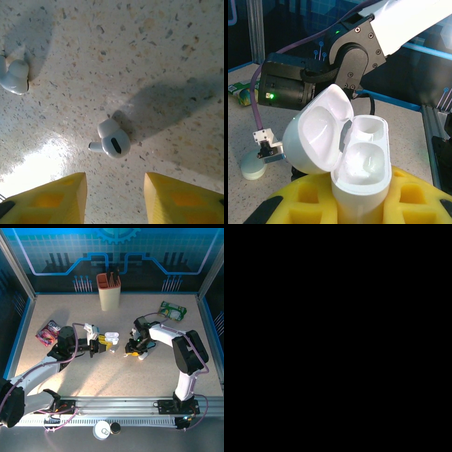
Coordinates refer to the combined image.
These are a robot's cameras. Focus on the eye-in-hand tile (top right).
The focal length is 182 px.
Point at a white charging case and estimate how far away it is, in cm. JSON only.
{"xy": [360, 160], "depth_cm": 7.2}
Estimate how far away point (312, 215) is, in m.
0.055
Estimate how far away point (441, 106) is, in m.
0.730
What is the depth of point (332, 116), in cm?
8.3
